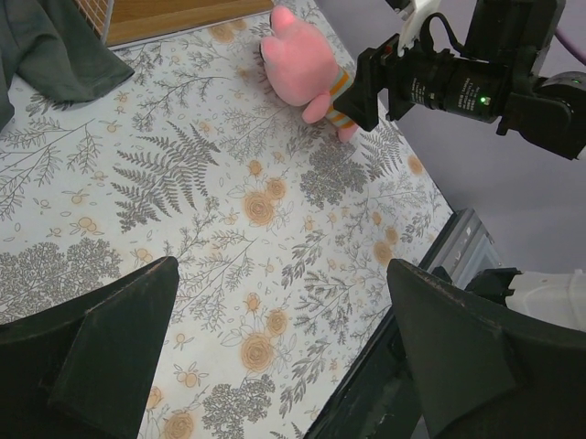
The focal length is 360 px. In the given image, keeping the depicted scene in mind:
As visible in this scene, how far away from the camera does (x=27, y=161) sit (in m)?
0.329

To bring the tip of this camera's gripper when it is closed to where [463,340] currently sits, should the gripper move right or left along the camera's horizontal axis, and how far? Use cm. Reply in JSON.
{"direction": "right", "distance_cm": 4.5}

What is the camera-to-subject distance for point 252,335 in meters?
0.402

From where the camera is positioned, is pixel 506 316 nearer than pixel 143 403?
Yes

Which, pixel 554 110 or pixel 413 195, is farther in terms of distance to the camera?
pixel 413 195

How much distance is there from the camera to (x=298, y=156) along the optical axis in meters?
0.518

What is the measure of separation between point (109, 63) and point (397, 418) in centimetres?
56.2

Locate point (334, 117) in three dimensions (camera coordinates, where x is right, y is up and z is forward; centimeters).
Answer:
(7.2, 15.6, 53.2)

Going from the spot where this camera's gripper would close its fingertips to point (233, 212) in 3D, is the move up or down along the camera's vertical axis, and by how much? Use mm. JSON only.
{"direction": "up", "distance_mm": 30}

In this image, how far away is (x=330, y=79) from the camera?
49.9cm

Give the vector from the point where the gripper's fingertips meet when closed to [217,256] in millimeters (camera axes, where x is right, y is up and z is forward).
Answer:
(-76, -20, 256)

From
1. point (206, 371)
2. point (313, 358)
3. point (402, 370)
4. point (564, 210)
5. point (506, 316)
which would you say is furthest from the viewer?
point (564, 210)

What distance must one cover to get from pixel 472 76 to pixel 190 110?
31.3cm

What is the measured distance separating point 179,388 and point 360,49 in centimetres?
65.7

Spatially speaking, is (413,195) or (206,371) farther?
(413,195)

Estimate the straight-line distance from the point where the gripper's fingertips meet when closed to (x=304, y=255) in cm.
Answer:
32.6

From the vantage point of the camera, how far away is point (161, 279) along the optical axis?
132 mm

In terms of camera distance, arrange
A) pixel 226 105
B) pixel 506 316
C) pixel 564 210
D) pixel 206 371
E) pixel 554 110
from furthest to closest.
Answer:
pixel 564 210
pixel 226 105
pixel 206 371
pixel 554 110
pixel 506 316

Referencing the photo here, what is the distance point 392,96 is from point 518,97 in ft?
0.440

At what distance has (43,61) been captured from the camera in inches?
13.29

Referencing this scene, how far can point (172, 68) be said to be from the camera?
444mm

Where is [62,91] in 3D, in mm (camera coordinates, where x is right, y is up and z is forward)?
(-217, 128, 346)

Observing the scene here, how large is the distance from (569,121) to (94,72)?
1.511 ft

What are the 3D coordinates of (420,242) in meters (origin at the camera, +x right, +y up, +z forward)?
(0.232, -0.034, 0.617)

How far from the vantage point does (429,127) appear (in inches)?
27.29

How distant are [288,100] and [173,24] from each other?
17.5 centimetres

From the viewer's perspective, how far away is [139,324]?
11.2 centimetres
